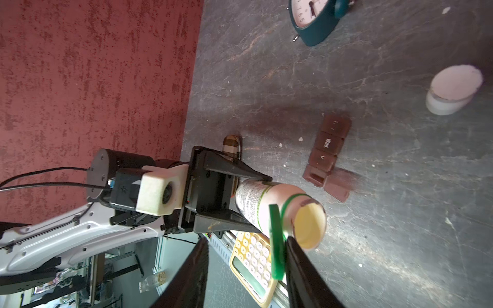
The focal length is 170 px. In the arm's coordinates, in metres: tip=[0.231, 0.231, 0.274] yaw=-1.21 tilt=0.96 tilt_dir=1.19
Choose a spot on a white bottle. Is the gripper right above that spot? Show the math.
White bottle: pixel (302, 211)
Spot straight below the gripper: (287, 229)
Error right in the picture ≈ 0.008 m
Error up in the picture ≈ 0.012 m
Picture right, in the arm's axes = (cos(yaw), sin(yaw)) = (cos(-1.21), sin(-1.21)) = (0.353, -0.936)
Picture up, in the arm's axes = (-sin(yaw), cos(yaw)) = (0.936, 0.353)
Move = error right · picture right + error up · picture up = 0.008 · (0.353, -0.936) + 0.012 · (0.936, 0.353) = (0.014, -0.003) m
Goal = tip + move = (0.231, 0.231) + (0.014, -0.003) = (0.245, 0.228) m
Distance to move = √(0.014² + (-0.003)²) = 0.014 m
Lined up (within 0.02 m)? 0.014 < 0.02, so yes
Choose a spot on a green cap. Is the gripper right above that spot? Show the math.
Green cap: pixel (276, 239)
Spot straight below the gripper: (287, 229)
Error right in the picture ≈ 0.014 m, ignoring height (the point only appears left of the landing spot because of the viewpoint)
Error up in the picture ≈ 0.005 m, ignoring height (the point only appears below the landing spot because of the viewpoint)
Picture right, in the arm's axes = (cos(yaw), sin(yaw)) = (cos(-1.21), sin(-1.21)) = (0.353, -0.936)
Picture up, in the arm's axes = (-sin(yaw), cos(yaw)) = (0.936, 0.353)
Move = error right · picture right + error up · picture up = 0.014 · (0.353, -0.936) + 0.005 · (0.936, 0.353) = (0.010, -0.011) m
Goal = tip + move = (0.231, 0.231) + (0.010, -0.011) = (0.241, 0.220) m
Distance to move = √(0.010² + (-0.011)²) = 0.015 m
Lined up (within 0.02 m)? 0.015 < 0.02, so yes
